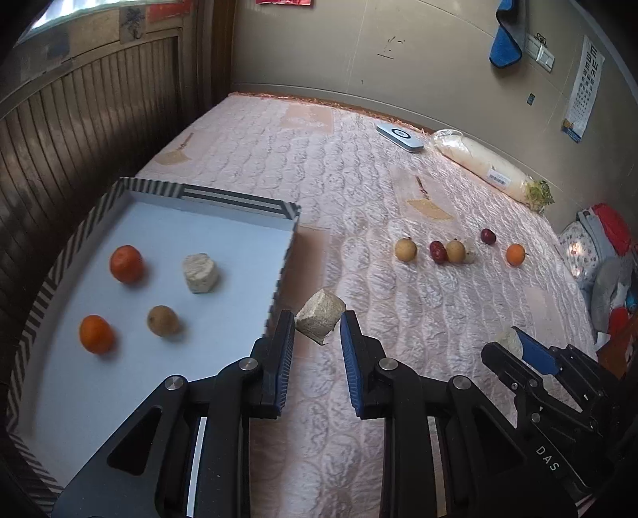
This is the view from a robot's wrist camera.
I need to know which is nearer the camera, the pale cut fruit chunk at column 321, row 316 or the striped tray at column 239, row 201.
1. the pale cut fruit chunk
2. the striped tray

1. the pale cut fruit chunk

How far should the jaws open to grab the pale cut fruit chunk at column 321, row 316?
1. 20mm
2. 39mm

1. 20mm

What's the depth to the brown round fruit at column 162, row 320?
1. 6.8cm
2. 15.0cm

2. 15.0cm

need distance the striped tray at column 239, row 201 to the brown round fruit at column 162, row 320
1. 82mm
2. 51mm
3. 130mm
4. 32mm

3. 130mm

